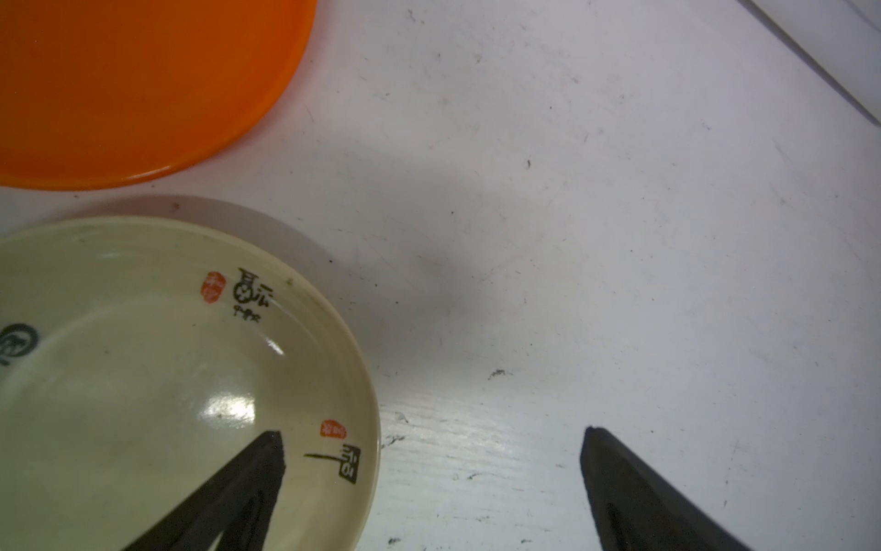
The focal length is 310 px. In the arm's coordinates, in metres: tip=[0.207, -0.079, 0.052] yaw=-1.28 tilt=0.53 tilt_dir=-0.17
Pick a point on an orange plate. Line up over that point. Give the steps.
Orange plate: at (136, 85)
Spot straight below the gripper: (410, 393)
Gap right in the image ~ -0.094 m
Gap up in the image ~ 0.108 m
Image right, in the arm's axes = (cos(yaw), sin(yaw)) = (cos(-1.28), sin(-1.28)) = (0.287, -0.958)
Image up, in the arm's axes = (-sin(yaw), cos(yaw)) = (0.958, 0.287)
Move = gap right * image right + gap up * image up = -0.094 * (0.287, -0.958) + 0.108 * (0.958, 0.287) = (0.076, 0.121) m
Target = tip + move = (0.207, -0.079) + (0.076, 0.121) = (0.283, 0.042) m
Length of the move = sqrt(0.076**2 + 0.121**2) = 0.143 m
Lined up to begin with (within 0.02 m)? 0.143 >= 0.02, so no
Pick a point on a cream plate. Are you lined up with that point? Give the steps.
Cream plate: at (172, 347)
Spot straight below the gripper: (410, 393)
Gap right in the image ~ -0.086 m
Gap up in the image ~ 0.026 m
Image right, in the arm's axes = (cos(yaw), sin(yaw)) = (cos(-1.28), sin(-1.28)) = (0.287, -0.958)
Image up, in the arm's axes = (-sin(yaw), cos(yaw)) = (0.958, 0.287)
Move = gap right * image right + gap up * image up = -0.086 * (0.287, -0.958) + 0.026 * (0.958, 0.287) = (0.000, 0.090) m
Target = tip + move = (0.207, -0.079) + (0.000, 0.090) = (0.207, 0.011) m
Length of the move = sqrt(0.000**2 + 0.090**2) = 0.090 m
Lined up (within 0.02 m)? 0.090 >= 0.02, so no
